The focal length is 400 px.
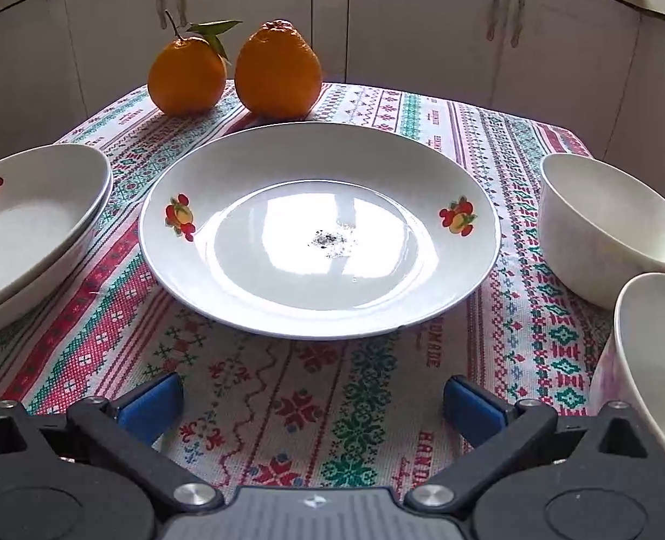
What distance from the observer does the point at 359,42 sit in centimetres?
87.2

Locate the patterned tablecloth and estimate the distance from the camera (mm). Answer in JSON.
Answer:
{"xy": [356, 417], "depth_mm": 145}

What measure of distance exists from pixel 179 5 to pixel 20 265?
0.96 m

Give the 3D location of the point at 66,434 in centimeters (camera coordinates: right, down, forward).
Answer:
(-6.2, 3.8, 7.3)

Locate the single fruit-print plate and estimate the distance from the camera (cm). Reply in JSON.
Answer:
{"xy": [318, 227], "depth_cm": 22.8}

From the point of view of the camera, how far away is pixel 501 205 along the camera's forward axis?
0.865ft

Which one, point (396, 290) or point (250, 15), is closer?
point (396, 290)

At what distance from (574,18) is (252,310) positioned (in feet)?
3.42

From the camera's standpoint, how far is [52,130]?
1112mm

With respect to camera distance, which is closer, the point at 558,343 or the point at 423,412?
the point at 423,412

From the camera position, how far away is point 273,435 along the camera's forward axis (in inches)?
5.42

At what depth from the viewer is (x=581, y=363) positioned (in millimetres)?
165

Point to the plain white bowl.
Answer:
(611,227)

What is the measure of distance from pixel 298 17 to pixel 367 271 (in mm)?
892

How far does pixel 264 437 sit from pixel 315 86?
0.30 meters

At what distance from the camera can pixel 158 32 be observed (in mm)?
884

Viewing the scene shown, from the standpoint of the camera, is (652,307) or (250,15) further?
(250,15)

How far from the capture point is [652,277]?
0.13 m

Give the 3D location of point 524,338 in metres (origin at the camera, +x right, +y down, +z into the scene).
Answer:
(0.093, 0.032, 0.177)

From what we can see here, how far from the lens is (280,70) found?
313 millimetres
